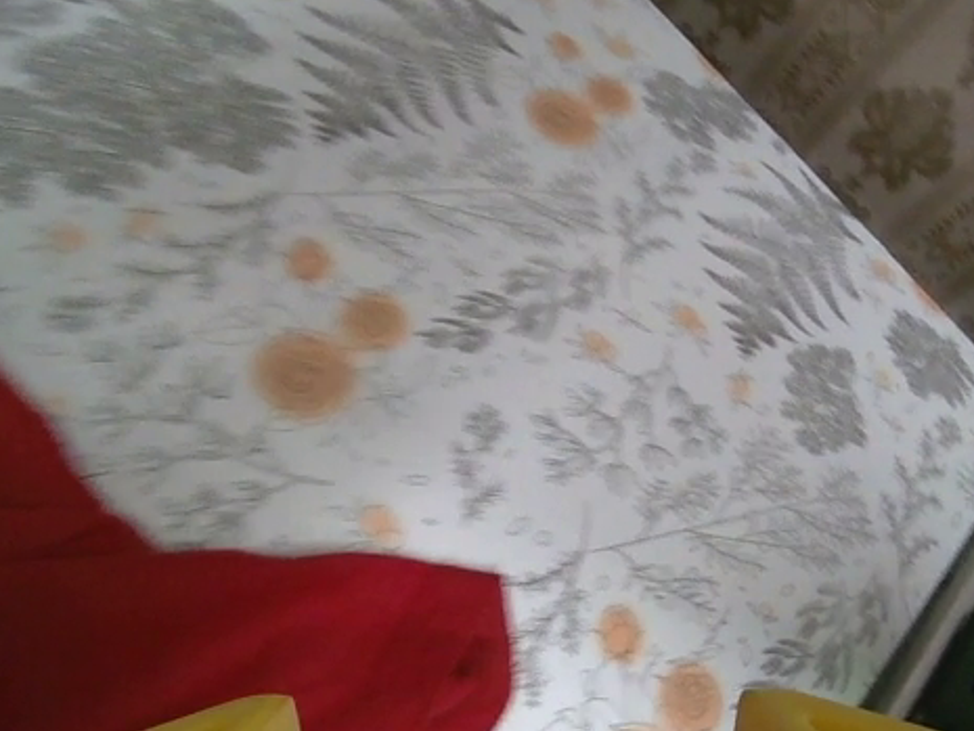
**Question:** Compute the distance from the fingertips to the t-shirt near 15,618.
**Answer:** Approximately 8.2 inches.

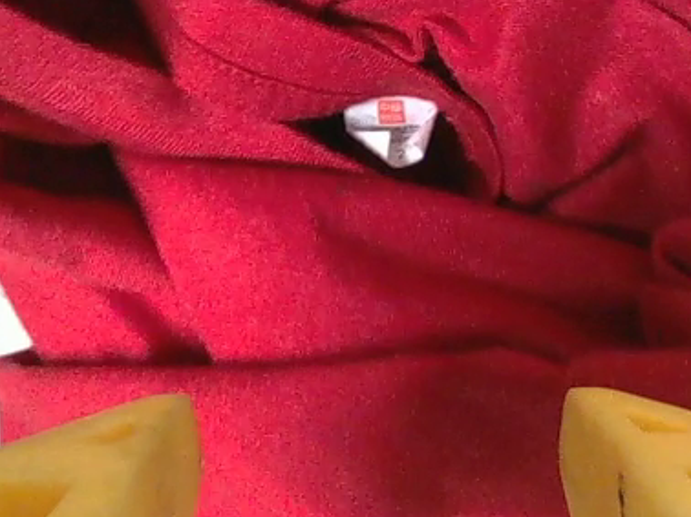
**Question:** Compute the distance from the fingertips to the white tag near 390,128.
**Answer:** Approximately 3.7 inches.

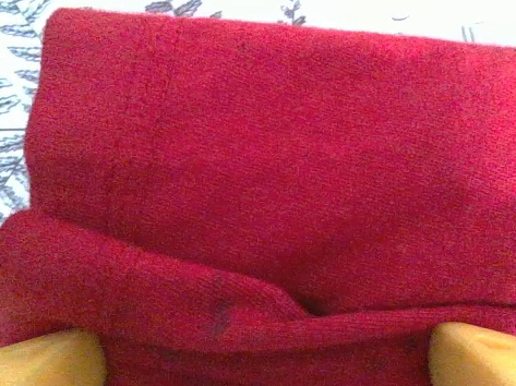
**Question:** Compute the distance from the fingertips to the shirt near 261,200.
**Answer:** Approximately 1.3 inches.

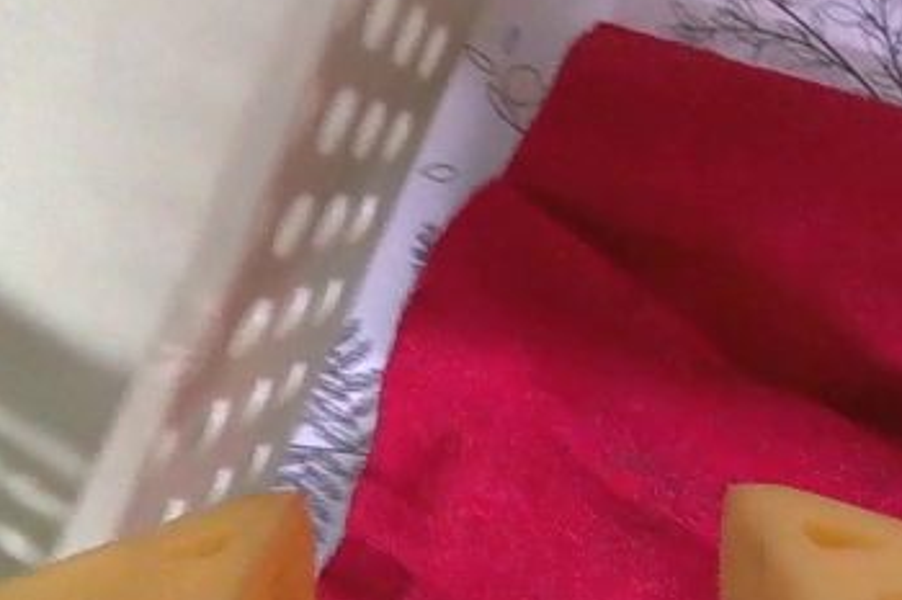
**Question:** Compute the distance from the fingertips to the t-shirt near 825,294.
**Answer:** Approximately 3.2 inches.

